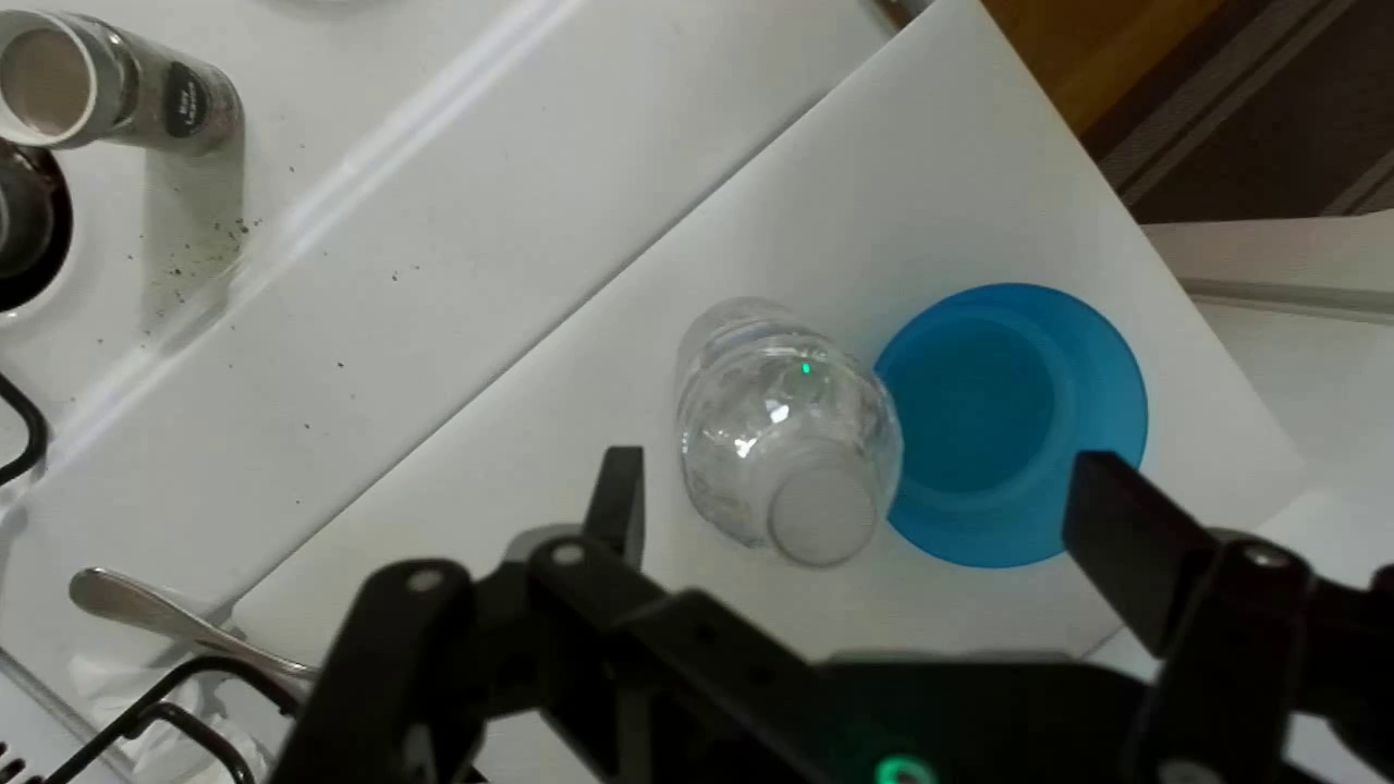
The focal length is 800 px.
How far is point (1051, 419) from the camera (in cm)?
37.7
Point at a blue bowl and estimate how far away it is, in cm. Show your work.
Location: (1014, 419)
Edge pixels: (1002, 284), (1027, 564)
Size in the image = √((1027 − 1002)² + (564 − 284)²) = 281 px
Real size ≈ 12.2 cm
Depth = focal length × real size ÷ size in the image = 800 × 12.2 ÷ 281 = 34.7 cm
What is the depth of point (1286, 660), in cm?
8.7
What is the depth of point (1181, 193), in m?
1.32
